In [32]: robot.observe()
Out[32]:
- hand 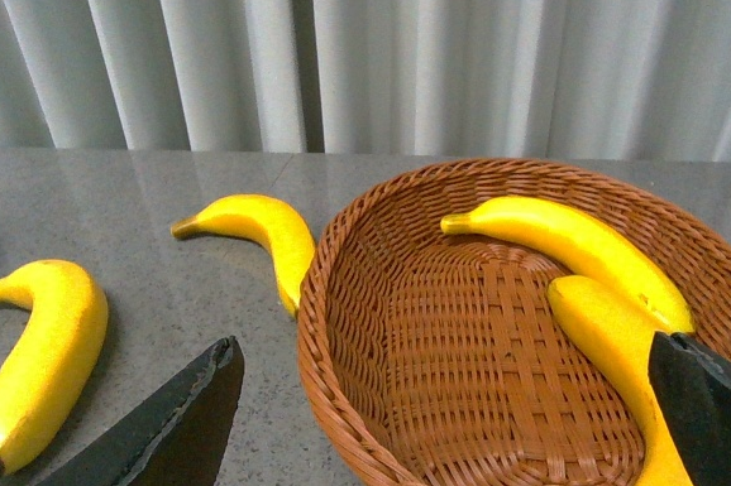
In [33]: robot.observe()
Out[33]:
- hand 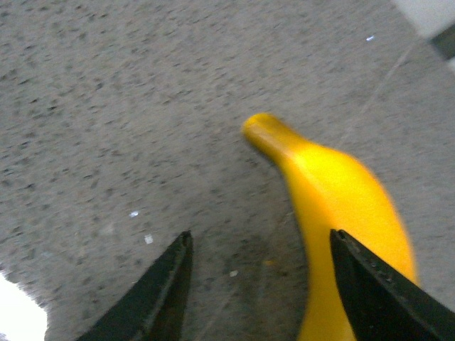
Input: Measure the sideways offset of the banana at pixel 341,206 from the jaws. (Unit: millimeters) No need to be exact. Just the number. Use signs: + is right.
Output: 37
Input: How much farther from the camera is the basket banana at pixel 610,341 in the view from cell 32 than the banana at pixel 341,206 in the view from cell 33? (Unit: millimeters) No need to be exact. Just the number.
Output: 159
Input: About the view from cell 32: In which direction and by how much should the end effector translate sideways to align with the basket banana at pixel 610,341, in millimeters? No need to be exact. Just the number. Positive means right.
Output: 111
